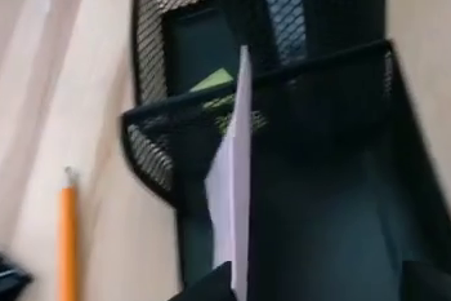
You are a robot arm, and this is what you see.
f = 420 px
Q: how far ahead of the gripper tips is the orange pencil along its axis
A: 0.087 meters
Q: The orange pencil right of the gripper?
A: No
